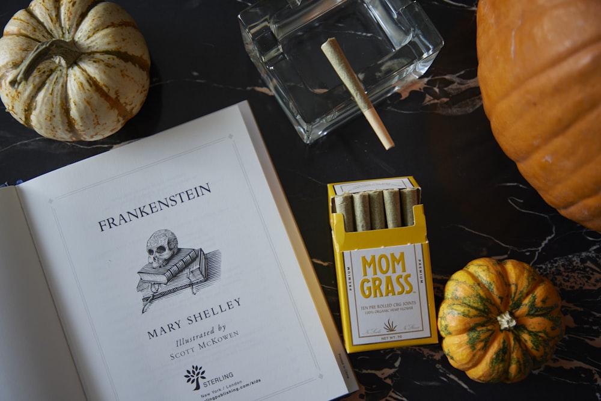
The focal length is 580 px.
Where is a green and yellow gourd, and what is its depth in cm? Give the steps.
Pixel: (499, 320)
Endpoints: (443, 343), (558, 295)
Apparent span = √((558 − 443)² + (343 − 295)²) = 125 px
Real span ≈ 7.5 cm
Depth = focal length × real span / apparent span = 580 × 7.5 / 125 = 34.8 cm
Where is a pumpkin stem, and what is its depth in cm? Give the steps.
Pixel: (45, 54)
Endpoints: (10, 81), (74, 44)
Apparent span = √((74 − 10)² + (81 − 44)²) = 74 px
Real span ≈ 4.2 cm
Depth = focal length × real span / apparent span = 580 × 4.2 / 74 = 32.9 cm
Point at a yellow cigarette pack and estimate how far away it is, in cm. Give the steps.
Pixel: (383, 275)
Endpoints: (367, 181), (393, 347)
Apparent span = √((393 − 367)² + (347 − 181)²) = 168 px
Real span ≈ 10.0 cm
Depth = focal length × real span / apparent span = 580 × 10.0 / 168 = 34.5 cm
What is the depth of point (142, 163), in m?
0.380
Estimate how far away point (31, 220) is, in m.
0.376
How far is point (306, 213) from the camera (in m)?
0.387
